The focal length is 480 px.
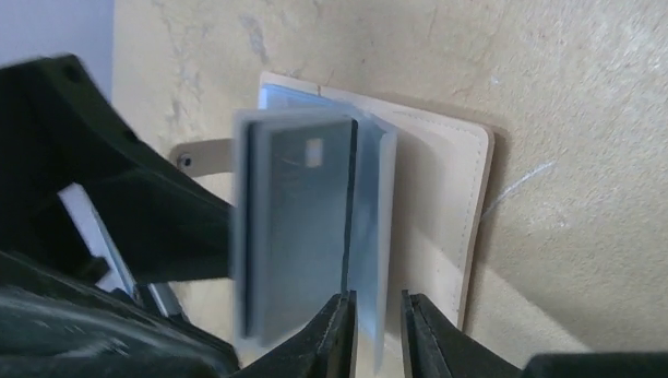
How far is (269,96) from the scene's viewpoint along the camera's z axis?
0.877ft

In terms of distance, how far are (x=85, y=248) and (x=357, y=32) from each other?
151 mm

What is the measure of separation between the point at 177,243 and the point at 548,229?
145mm

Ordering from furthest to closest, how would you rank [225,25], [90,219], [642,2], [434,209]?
[225,25] > [90,219] > [434,209] > [642,2]

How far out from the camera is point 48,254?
0.193 metres

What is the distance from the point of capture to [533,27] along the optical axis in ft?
0.460

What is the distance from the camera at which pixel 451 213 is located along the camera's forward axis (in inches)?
6.83

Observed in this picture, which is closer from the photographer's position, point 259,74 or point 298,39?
point 298,39

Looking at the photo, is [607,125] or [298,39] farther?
[298,39]

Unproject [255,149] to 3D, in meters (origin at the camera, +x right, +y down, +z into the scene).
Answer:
(-0.026, -0.013, 0.163)

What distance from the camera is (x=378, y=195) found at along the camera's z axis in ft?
0.623

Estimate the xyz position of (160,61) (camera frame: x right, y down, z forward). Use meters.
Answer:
(-0.142, -0.105, 0.411)

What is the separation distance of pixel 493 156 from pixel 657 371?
0.131m

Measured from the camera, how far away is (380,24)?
19.5 cm

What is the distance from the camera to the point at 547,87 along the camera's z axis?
138 mm

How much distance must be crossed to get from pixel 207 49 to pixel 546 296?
0.901 ft

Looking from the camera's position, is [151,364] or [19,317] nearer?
[151,364]

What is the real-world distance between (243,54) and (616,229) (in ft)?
0.760

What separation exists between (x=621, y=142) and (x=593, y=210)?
0.069 feet

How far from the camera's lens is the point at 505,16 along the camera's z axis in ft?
0.483

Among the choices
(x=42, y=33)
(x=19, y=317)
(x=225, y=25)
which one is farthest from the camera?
(x=42, y=33)

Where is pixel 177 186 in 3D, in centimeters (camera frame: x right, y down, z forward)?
(-6.1, -0.1, 19.3)

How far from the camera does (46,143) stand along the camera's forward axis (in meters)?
0.194
